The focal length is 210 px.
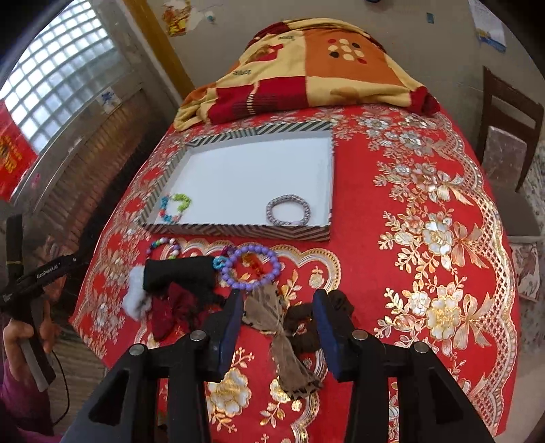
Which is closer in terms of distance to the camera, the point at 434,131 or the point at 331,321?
the point at 331,321

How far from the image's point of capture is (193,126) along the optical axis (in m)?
0.55

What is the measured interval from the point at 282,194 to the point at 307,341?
0.21 m

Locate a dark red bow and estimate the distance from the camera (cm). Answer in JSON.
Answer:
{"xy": [173, 310], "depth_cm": 24.1}

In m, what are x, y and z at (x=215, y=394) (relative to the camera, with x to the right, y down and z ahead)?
(-0.071, 0.184, 0.196)

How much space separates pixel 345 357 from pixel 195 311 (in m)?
0.21

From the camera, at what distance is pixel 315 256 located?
250 mm

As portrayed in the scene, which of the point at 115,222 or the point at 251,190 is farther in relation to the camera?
the point at 115,222

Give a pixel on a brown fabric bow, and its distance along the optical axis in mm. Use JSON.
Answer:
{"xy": [276, 320], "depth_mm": 203}

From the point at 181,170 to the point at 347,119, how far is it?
0.38 m

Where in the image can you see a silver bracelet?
(289, 214)

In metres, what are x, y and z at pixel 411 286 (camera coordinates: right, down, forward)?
(0.158, 0.051, 0.200)

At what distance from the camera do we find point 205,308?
0.24 m

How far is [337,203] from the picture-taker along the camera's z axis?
278 millimetres

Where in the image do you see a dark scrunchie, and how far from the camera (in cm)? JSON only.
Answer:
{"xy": [306, 327], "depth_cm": 21.1}

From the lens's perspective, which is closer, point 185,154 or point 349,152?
point 349,152

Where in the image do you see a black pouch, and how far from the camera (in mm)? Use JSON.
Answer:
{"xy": [180, 273], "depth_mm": 254}

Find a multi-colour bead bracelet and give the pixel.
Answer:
(163, 247)

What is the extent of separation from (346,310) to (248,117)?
1.640 feet

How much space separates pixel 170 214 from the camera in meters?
0.36

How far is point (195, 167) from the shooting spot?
0.41 metres

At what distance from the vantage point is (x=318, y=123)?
1.082 ft

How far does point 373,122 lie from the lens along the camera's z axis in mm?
350
